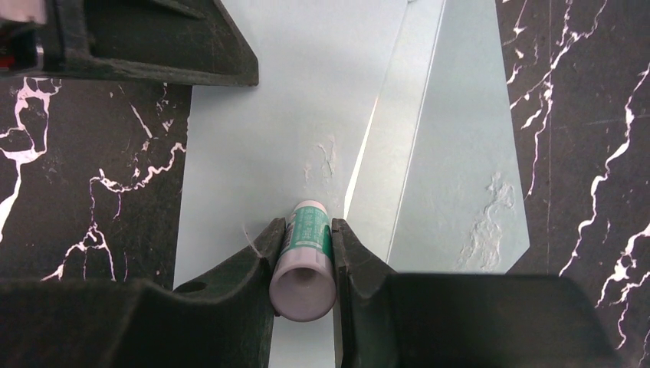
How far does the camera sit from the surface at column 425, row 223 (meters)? I'd estimate 0.173 meters.
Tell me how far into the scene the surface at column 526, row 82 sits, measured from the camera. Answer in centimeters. That's 16.1 centimeters.
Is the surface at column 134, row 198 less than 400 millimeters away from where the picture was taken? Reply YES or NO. YES
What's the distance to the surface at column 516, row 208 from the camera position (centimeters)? 17.3 centimeters.
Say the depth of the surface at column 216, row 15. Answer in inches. Around 4.9 inches.
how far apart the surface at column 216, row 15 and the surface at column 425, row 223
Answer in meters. Estimated: 0.134 meters.
